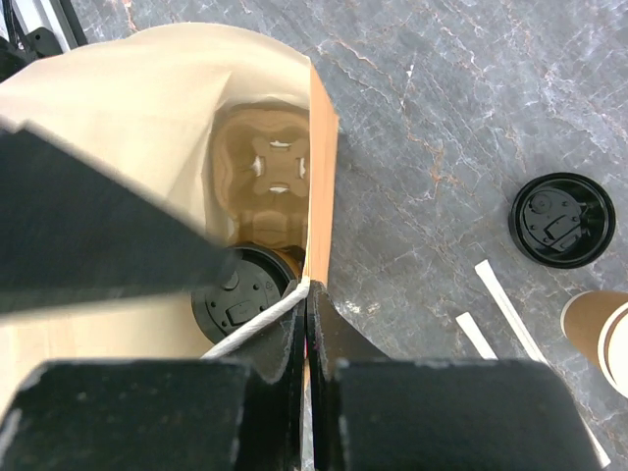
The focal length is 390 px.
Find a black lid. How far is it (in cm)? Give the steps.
Location: (561, 218)
Edges: (513, 203), (611, 236)
Span in pixels = √((611 - 513)² + (236 - 203)²) = 103 px
Real span ≈ 9.2 cm
Distance = focal length × real span / span in pixels = 390 × 9.2 / 103 = 34.8 cm
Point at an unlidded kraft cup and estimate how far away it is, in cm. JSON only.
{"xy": [594, 318], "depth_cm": 31.9}
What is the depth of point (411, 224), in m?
0.40
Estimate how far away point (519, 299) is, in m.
0.39
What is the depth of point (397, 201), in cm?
40.5
